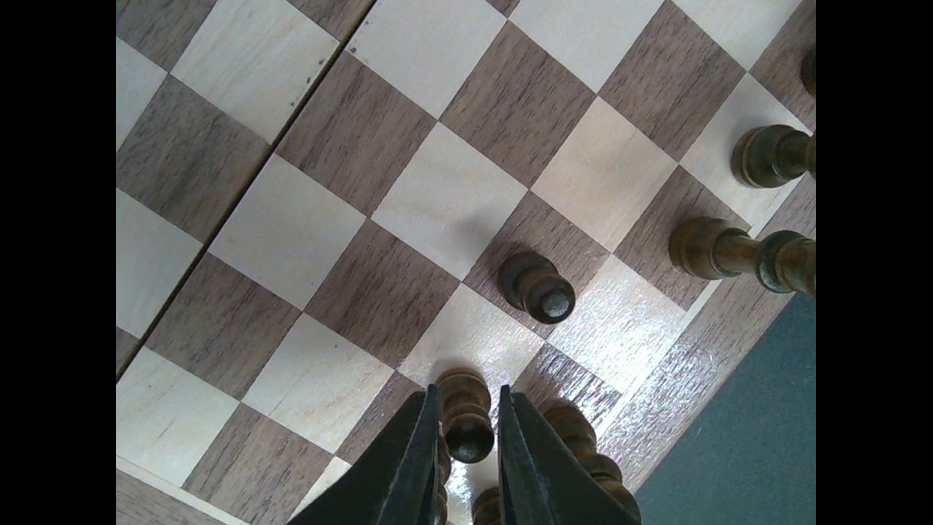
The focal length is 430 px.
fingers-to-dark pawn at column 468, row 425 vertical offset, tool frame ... 5 mm down.
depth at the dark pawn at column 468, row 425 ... 99 mm.
